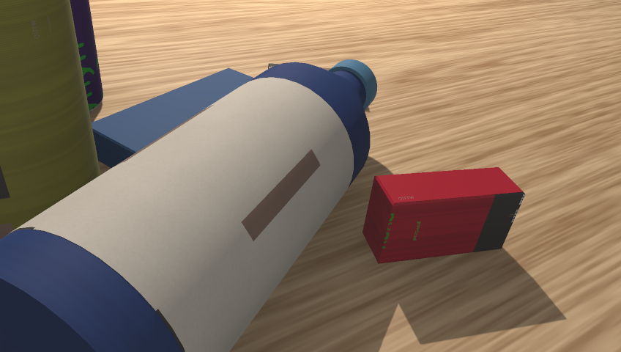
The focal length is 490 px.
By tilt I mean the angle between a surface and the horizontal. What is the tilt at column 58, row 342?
90 deg

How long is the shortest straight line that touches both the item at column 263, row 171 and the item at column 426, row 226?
0.8 cm

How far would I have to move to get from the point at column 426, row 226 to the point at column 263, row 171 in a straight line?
8.3 cm

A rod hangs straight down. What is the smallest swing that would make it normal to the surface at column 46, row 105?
90 deg

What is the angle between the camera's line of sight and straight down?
55 deg

